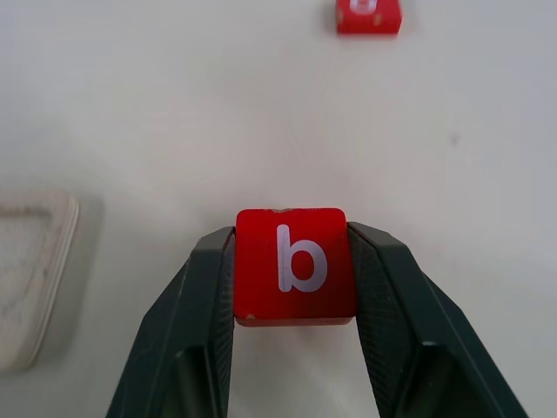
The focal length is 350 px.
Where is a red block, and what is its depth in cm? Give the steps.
Pixel: (294, 272)
Edges: (292, 209), (295, 324)
Size in the image = √((295 − 292)² + (324 − 209)²) = 115 px
Real size ≈ 3.2 cm
Depth = focal length × real size ÷ size in the image = 350 × 3.2 ÷ 115 = 9.7 cm
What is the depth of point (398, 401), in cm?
6.5
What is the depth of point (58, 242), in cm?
11.6
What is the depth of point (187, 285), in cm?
6.7
